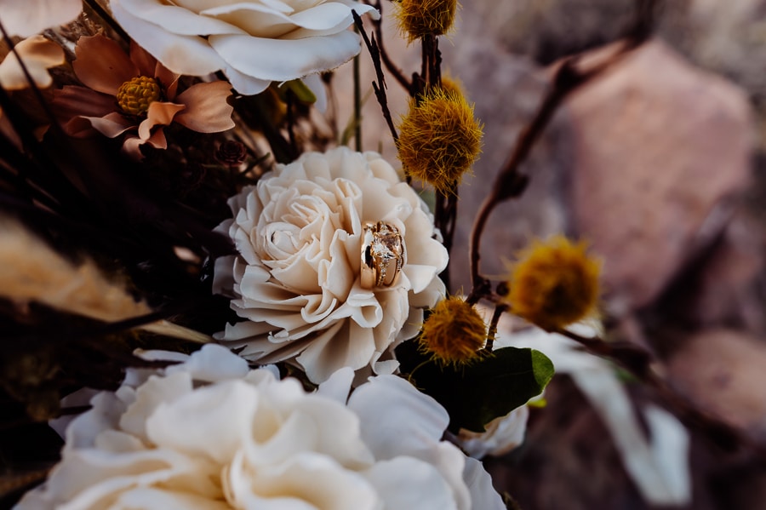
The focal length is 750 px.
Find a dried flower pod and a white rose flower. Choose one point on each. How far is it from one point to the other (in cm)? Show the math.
Dried flower pod: at (439, 138), depth ≈ 22.2 cm
White rose flower: at (326, 265), depth ≈ 22.3 cm
Difference in the image plane ≈ 5.0 cm
Depth difference = 22.3 - 22.2 = 0.1 cm
Straight-line distance = sqrt(difference in the image plane^2 + depth difference^2) = sqrt(5.0^2 + 0.1^2) = 5.0 cm
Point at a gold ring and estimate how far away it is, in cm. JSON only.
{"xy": [381, 255], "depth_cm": 22.2}
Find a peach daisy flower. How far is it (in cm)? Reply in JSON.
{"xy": [136, 97], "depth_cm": 23.0}
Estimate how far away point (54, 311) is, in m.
0.185
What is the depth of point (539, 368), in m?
0.224
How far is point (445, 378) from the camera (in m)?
0.242
